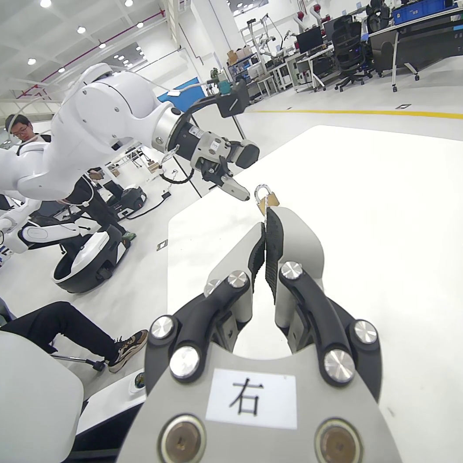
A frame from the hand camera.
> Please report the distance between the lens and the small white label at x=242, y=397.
Approximately 5.2 centimetres.
